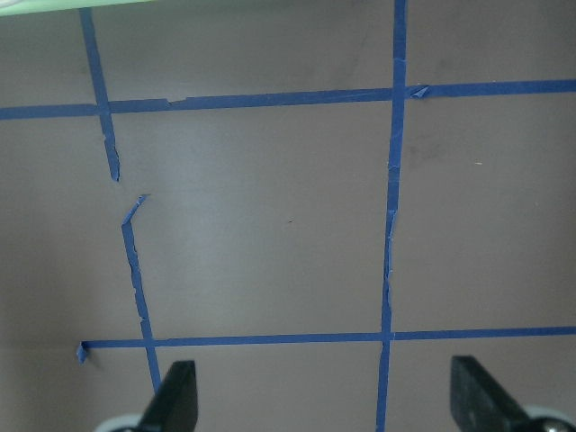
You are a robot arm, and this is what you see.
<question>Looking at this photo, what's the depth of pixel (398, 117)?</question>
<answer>The camera is 0.347 m from pixel (398, 117).</answer>
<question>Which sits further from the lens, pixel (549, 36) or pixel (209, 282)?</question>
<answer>That's pixel (209, 282).</answer>
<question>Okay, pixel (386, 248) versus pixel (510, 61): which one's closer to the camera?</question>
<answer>The closer one is pixel (510, 61).</answer>
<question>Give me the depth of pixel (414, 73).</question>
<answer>About 0.334 m.</answer>
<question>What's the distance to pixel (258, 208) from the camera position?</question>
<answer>The camera is 0.378 m from pixel (258, 208).</answer>
